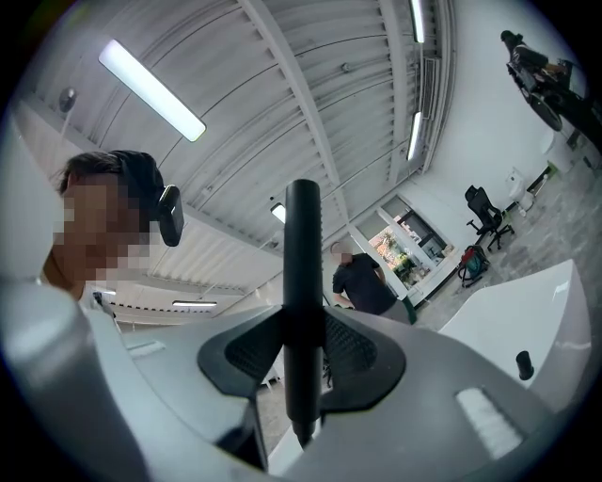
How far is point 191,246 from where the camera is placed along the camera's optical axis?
1.957m

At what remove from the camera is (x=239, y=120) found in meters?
1.127

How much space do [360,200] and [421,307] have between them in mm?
2911

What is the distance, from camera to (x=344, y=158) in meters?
2.225

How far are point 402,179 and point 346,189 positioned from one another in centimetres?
201.6

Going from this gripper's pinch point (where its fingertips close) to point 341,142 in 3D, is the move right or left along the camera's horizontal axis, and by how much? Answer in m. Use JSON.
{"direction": "right", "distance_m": 0.594}

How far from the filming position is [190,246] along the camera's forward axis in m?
1.955

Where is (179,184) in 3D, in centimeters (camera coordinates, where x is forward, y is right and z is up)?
(124.6, -142.9, 61.2)

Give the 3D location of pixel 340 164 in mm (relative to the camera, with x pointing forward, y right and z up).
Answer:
(2274, 624, 1282)

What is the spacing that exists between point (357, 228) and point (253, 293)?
144.76 inches

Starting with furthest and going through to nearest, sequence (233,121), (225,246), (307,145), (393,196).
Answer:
(393,196) → (225,246) → (307,145) → (233,121)

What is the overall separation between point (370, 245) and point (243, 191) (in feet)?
10.195

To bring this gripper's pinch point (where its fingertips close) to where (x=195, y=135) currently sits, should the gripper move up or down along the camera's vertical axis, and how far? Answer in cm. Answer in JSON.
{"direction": "up", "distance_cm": 88.1}

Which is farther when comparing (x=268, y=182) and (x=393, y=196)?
(x=393, y=196)

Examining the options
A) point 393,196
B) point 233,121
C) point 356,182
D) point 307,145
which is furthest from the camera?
point 393,196

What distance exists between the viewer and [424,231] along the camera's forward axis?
10.210 feet

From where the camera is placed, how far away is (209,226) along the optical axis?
5.642 feet

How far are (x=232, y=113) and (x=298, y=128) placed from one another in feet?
2.580

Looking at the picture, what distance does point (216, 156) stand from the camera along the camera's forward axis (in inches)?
50.68

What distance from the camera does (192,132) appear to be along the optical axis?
792mm

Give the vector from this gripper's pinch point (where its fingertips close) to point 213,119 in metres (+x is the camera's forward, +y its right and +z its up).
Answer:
(0.873, -0.873, 1.196)

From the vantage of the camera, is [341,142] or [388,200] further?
[388,200]

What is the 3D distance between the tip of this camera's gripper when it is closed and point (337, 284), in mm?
1564

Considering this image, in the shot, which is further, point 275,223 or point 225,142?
point 275,223

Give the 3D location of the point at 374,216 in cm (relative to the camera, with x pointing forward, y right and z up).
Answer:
(367.6, 196.1, 57.3)

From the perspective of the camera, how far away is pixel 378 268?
1512 mm

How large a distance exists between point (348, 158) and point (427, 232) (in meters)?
2.911
